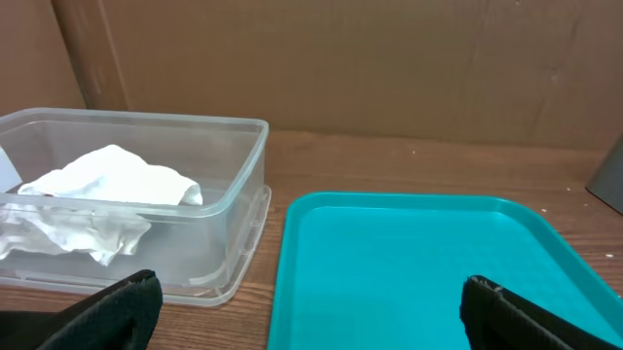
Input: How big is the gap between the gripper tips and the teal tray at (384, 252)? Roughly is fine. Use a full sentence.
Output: From the fingertips, the distance to the teal tray comes to 26 cm.
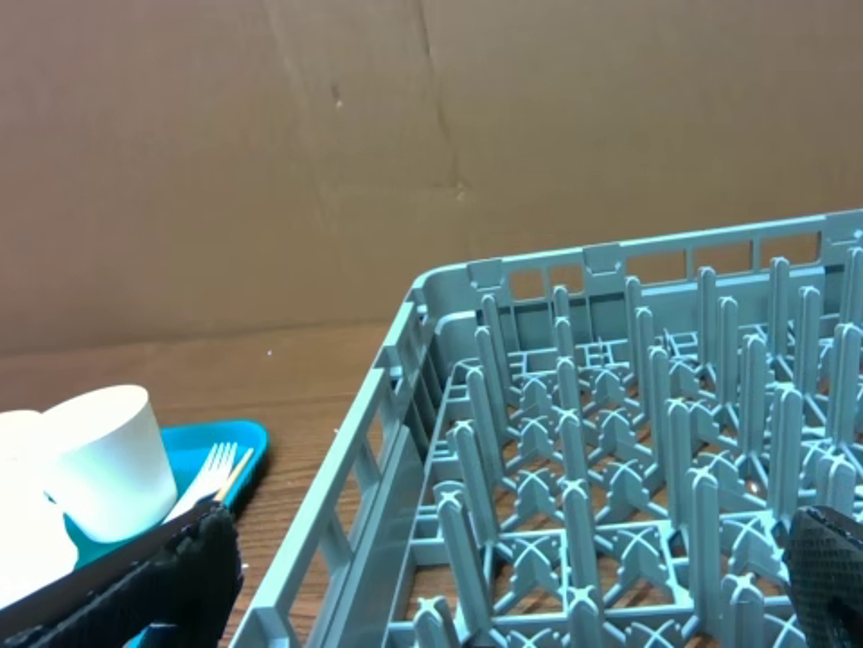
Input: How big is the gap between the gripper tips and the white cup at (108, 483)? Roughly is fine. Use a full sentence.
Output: From the fingertips, the distance to the white cup at (108, 483) comes to 37 cm.
